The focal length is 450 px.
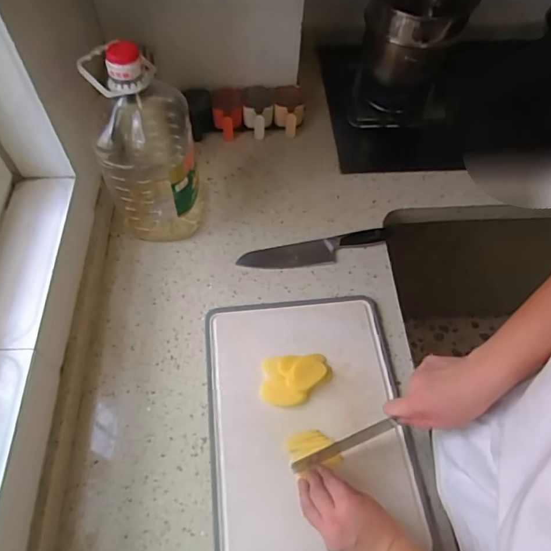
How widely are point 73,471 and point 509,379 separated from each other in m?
0.585

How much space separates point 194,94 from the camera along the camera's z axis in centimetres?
91.9

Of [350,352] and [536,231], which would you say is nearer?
[350,352]

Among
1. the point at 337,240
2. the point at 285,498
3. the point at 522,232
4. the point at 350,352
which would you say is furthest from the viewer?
the point at 522,232

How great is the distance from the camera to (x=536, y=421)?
0.394 metres

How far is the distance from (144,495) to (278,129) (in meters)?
0.741

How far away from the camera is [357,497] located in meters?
0.560

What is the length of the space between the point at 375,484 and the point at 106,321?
486mm

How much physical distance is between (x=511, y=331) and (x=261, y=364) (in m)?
0.355

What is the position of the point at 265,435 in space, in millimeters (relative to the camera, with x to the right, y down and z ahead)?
(-16, 232, 663)

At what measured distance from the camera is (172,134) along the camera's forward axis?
0.778m

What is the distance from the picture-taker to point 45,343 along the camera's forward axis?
64.1cm

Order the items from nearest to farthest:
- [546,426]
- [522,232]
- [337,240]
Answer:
1. [546,426]
2. [337,240]
3. [522,232]

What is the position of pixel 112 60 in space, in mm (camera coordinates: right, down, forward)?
(-213, -282, 567)

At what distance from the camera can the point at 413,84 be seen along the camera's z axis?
964 mm

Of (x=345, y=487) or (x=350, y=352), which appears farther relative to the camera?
(x=350, y=352)

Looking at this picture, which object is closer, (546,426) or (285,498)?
(546,426)

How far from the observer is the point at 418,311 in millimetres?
1602

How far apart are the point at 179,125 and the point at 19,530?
24.53 inches

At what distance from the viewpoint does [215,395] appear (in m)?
0.697

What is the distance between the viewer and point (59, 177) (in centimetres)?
71.9

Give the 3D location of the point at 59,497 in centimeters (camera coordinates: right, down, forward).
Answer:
(-28.7, 29.3, 59.7)

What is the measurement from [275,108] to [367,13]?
0.252 m
